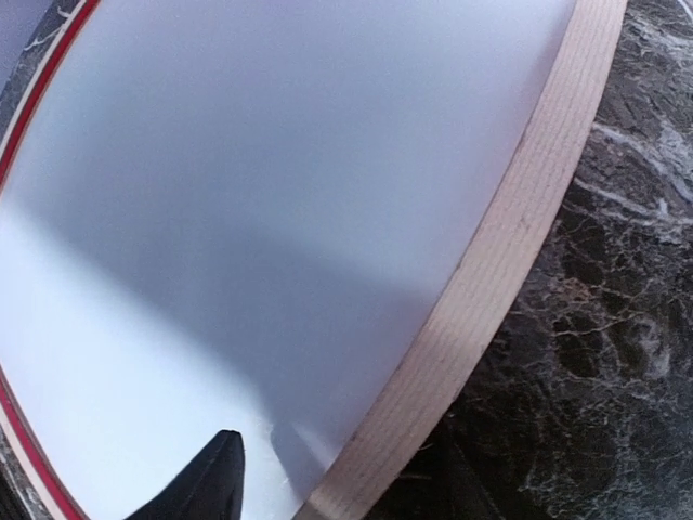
Check: the surface at (209, 132) nearer than 20 centimeters to camera? (yes/no)
Yes
Q: distance between the surface at (209, 132) and the surface at (141, 486) (centimetres)?
14.9
How far are the surface at (224, 499) and the surface at (364, 15) from each other (centimetres)?
15.8
How far off is the surface at (585, 453) from whoever took this picture (centimetres)?
8.1
I want to know how far the surface at (224, 499) is from the camera. Use centimetres.
7.3
When you look at this picture and think about how far things are from the camera, which would you say is nearer, the surface at (44, 363) or the surface at (141, 486)?
surface at (141, 486)
